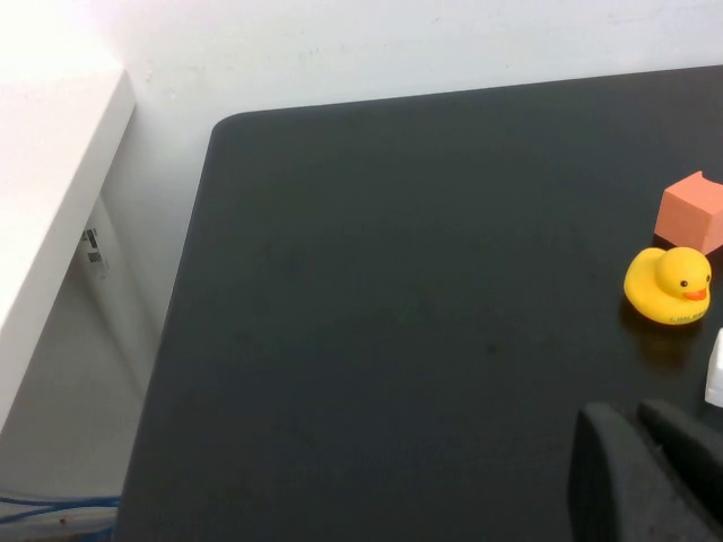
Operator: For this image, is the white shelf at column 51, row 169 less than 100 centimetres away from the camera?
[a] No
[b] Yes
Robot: b
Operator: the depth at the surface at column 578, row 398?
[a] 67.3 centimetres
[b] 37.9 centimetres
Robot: b
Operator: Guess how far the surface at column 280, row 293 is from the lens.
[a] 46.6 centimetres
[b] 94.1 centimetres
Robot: a
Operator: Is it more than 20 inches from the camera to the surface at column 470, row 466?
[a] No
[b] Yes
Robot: a
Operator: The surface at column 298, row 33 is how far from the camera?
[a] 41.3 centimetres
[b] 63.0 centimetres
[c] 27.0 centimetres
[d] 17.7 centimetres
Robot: b
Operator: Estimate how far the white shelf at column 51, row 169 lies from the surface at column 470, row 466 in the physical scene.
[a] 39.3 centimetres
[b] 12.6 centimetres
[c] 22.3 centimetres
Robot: a
